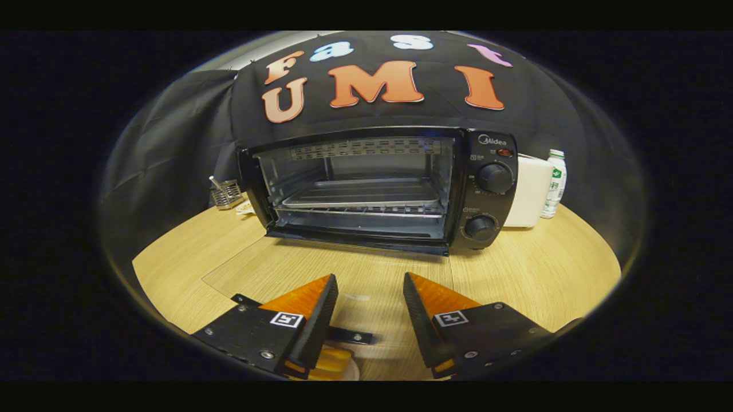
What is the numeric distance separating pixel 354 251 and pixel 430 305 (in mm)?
190

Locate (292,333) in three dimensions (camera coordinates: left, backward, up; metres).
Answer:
(0.036, -0.062, -0.062)

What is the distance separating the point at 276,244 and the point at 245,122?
106.0 centimetres

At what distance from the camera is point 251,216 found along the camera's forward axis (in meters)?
0.47

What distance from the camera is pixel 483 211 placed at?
7.17 inches

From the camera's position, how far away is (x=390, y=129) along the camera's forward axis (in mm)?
175

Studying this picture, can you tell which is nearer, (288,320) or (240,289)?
(288,320)

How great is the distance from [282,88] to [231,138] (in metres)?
0.55

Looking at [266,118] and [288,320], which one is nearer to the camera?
[288,320]

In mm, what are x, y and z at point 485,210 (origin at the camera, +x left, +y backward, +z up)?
(-126, -181, 4)

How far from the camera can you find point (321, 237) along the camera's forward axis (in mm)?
265

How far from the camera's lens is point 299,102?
706 millimetres

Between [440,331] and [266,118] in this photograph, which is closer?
[440,331]

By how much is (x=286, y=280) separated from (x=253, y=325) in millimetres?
179

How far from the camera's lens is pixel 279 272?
0.24m

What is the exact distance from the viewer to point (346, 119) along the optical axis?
713mm

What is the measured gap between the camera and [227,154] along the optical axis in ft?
2.97
